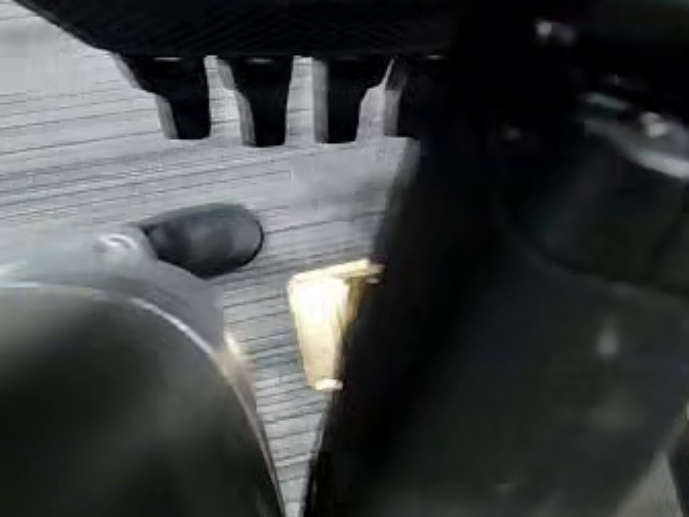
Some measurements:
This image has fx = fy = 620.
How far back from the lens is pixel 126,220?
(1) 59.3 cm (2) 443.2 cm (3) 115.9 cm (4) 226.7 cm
1
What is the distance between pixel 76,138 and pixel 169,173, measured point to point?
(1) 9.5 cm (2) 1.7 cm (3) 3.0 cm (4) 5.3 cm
1
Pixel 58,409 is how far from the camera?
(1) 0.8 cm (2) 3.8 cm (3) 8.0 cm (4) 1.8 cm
3
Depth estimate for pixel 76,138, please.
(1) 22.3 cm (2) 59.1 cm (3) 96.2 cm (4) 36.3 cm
2
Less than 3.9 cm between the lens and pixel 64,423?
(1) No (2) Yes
1
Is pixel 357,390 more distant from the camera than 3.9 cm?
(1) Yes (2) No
1
